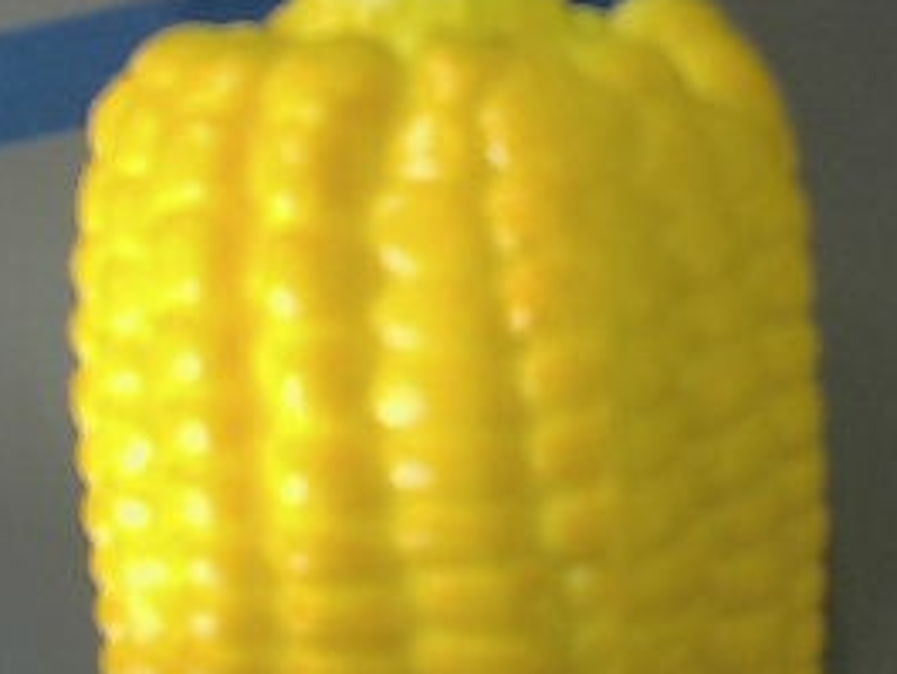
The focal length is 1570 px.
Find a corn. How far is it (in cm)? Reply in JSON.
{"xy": [448, 350], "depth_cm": 9.8}
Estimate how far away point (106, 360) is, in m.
0.105
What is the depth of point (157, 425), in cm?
10.3
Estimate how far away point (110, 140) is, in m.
0.109
